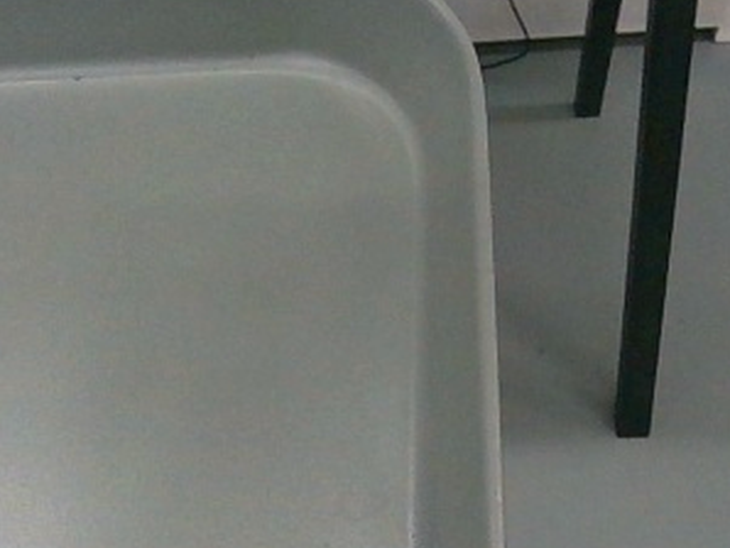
How much depth separates pixel (388,485) from pixel (243,258), in inches? Number only.
0.9

How much depth separates pixel (11,519) from pixel (265,216), in inches? Number only.
1.1

How far away does pixel (121,189) sit from the point where this was shot, in inches? Number only.
5.6

Checking: how far is pixel (304,69) from my camera right now, in inches? Number only.
6.1

Estimate the true distance between pixel (121,189) and pixel (388,485). [inches] Number only.
2.4

